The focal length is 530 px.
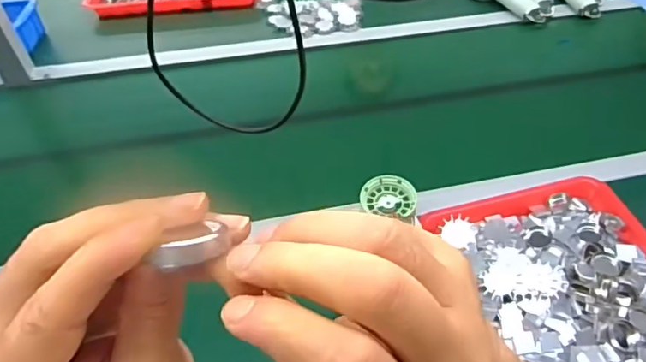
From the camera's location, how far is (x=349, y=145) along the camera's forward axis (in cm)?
115.5

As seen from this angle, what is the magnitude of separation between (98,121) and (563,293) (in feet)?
2.946

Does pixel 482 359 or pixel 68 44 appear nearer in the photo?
pixel 482 359

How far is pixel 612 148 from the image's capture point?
2.690 feet

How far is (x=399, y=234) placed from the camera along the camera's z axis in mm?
175

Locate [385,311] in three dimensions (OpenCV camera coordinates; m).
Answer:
(0.020, 0.040, 0.159)

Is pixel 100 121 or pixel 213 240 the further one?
pixel 100 121

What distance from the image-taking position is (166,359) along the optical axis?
0.710 ft

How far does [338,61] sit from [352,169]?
0.452 m

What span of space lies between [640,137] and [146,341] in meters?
0.838

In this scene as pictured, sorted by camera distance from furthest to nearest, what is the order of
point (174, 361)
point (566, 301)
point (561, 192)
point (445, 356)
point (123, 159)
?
point (123, 159) → point (561, 192) → point (566, 301) → point (174, 361) → point (445, 356)

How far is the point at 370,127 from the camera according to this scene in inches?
44.41

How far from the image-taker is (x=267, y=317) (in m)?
0.172

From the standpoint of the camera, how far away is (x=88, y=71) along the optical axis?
100.6 centimetres

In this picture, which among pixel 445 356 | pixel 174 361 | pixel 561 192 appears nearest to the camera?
pixel 445 356

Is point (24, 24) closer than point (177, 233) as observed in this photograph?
No

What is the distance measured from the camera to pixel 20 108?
1.018 metres

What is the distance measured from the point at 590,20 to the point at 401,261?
1.047 m

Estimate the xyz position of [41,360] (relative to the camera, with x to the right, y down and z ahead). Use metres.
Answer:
(-0.094, 0.062, 0.196)

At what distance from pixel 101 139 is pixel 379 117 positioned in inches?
21.34

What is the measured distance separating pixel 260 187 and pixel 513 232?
717mm

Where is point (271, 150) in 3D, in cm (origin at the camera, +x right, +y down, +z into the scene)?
(-10.3, -6.6, 118.3)

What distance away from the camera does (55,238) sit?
8.07 inches
